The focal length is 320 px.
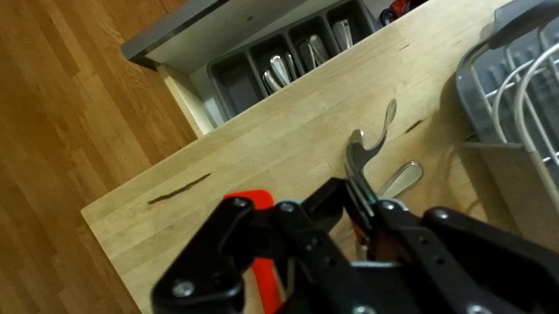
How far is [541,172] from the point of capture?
0.214 meters

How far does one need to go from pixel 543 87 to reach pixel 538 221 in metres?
0.119

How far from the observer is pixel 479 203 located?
1.101ft

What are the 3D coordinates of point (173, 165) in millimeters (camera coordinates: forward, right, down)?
(364, -123, 8)

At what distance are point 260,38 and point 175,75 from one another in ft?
0.461

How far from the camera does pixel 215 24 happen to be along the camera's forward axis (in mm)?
426

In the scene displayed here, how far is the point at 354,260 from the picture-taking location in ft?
0.290

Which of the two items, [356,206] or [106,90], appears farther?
[106,90]

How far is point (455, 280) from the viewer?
0.258 ft

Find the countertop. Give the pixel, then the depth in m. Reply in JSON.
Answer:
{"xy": [262, 153], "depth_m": 0.353}

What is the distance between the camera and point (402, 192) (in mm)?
342

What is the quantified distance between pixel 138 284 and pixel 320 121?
11.38 inches

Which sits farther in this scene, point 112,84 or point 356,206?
point 112,84

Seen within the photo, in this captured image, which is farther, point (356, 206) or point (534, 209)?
point (534, 209)

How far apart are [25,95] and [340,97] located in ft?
5.225

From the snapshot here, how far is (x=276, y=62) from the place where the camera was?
494 mm

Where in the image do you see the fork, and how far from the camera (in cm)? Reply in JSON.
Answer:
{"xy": [389, 117], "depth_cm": 33.5}

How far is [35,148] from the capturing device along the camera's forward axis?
141.3 cm

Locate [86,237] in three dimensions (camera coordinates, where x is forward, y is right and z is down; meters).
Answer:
(1.421, -0.866, 0.349)

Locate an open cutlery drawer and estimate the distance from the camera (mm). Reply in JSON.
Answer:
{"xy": [231, 83], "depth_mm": 535}
